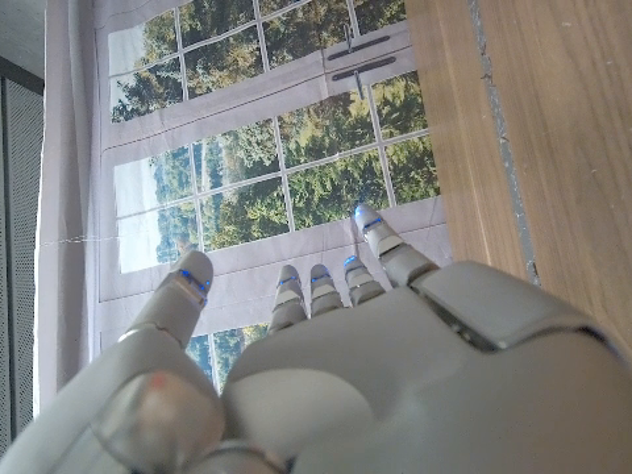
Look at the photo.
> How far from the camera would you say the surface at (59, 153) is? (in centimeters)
69.5
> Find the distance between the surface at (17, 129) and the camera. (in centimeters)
125.5
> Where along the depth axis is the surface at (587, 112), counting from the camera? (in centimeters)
17.2
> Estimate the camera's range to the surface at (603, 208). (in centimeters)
17.0
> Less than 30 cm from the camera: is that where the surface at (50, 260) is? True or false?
false
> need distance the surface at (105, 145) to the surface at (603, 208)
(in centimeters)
86.7
